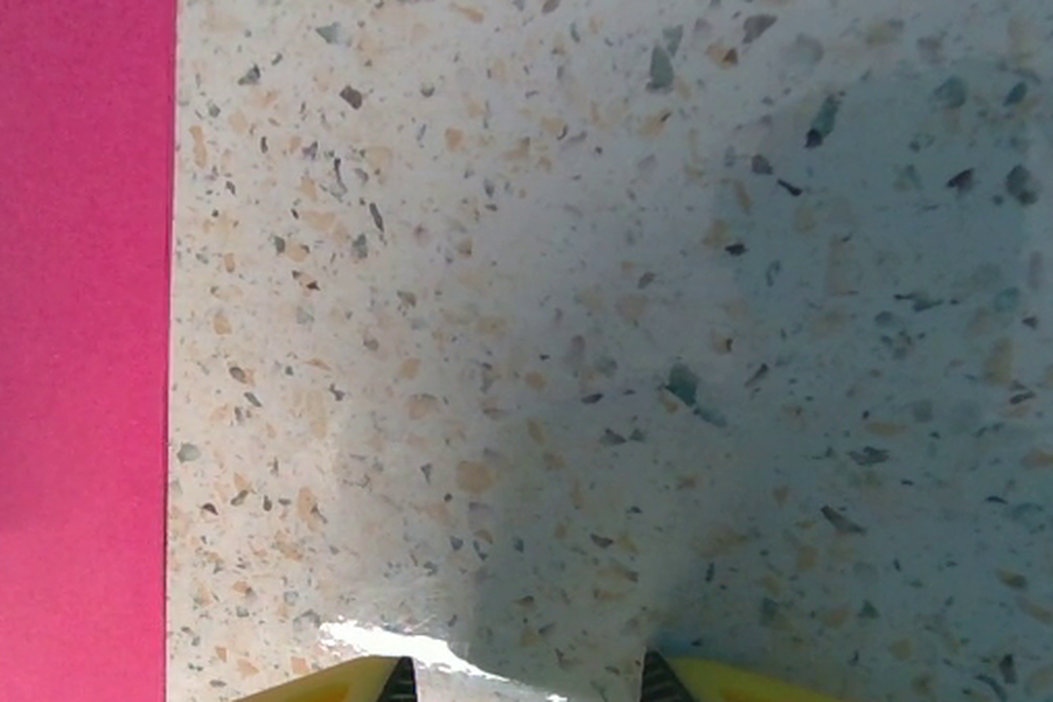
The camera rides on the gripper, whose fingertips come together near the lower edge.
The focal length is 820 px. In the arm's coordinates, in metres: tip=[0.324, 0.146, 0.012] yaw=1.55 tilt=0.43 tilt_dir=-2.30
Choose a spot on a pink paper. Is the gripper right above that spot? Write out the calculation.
Pink paper: pixel (15, 11)
Where the gripper would land: (546, 674)
Error right in the image: about -0.071 m
Error up in the image: about 0.083 m
Image right, in the arm's axes = (cos(yaw), sin(yaw)) = (cos(1.55), sin(1.55)) = (0.021, 1.000)
Image up, in the arm's axes = (-sin(yaw), cos(yaw)) = (-1.000, 0.021)
Move = error right * image right + error up * image up = -0.071 * (0.021, 1.000) + 0.083 * (-1.000, 0.021) = (-0.084, -0.069) m
New position = tip + move = (0.324, 0.146) + (-0.084, -0.069) = (0.240, 0.077) m
Distance to move = sqrt((-0.084)^2 + (-0.069)^2) = 0.109 m
Lined up (within 0.02 m)? 0.109 >= 0.02, so no
